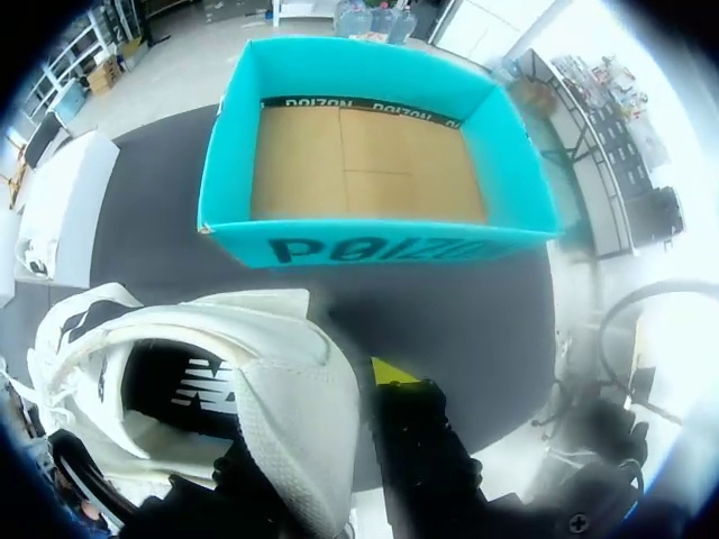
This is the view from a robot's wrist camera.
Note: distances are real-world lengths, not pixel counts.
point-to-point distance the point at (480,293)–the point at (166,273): 49 cm
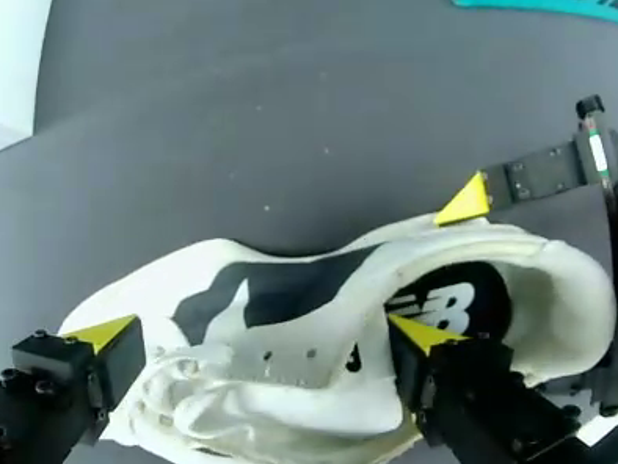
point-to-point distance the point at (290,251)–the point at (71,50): 24 cm
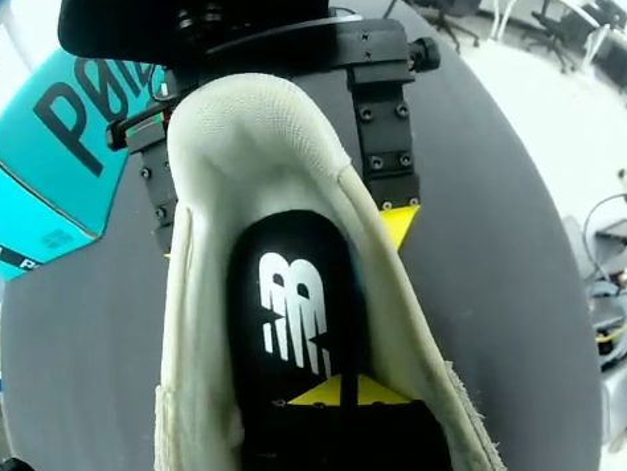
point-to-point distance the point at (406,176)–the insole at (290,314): 7 cm
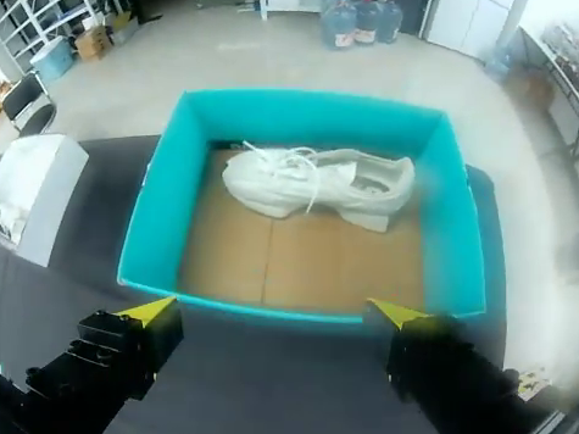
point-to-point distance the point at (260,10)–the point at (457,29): 211 cm
